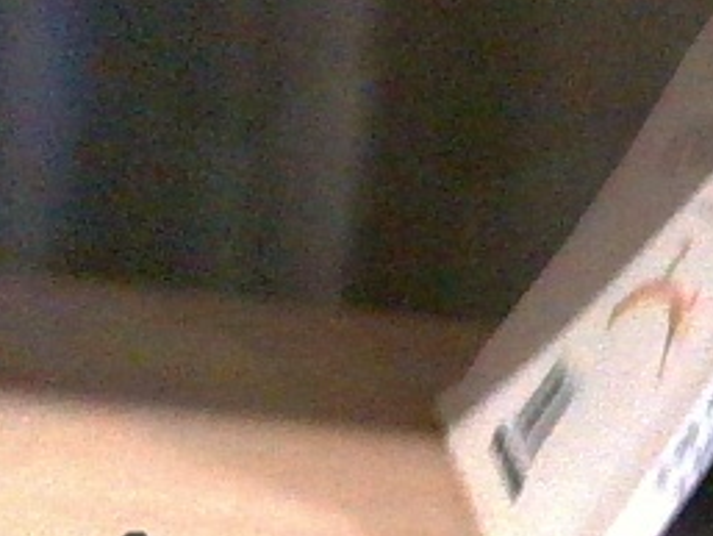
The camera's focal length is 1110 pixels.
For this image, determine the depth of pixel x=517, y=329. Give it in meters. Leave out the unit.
0.340
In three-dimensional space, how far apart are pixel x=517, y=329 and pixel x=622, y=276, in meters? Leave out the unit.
0.067
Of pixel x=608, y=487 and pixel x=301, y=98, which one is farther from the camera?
pixel x=301, y=98
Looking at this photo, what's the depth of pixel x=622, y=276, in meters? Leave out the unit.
0.278
